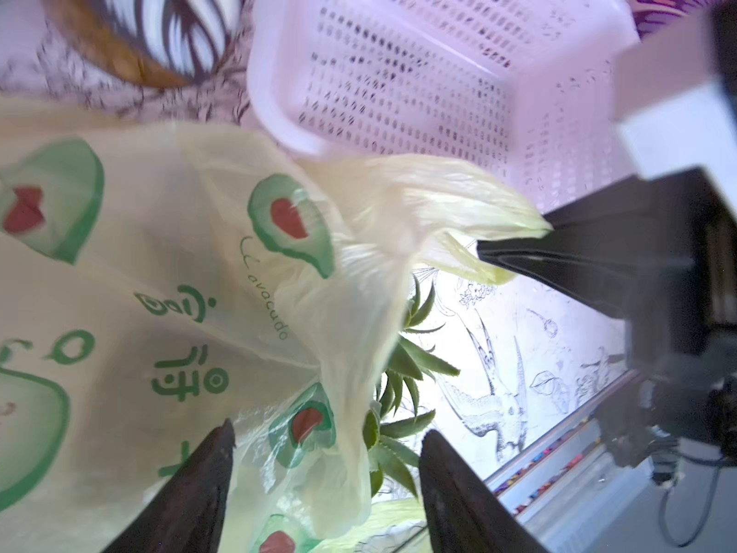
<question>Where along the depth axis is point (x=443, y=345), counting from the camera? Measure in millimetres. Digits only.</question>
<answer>338</answer>
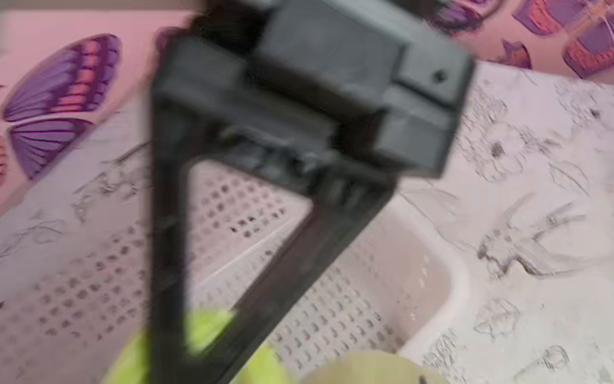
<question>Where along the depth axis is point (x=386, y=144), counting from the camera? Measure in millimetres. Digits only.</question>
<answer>105</answer>
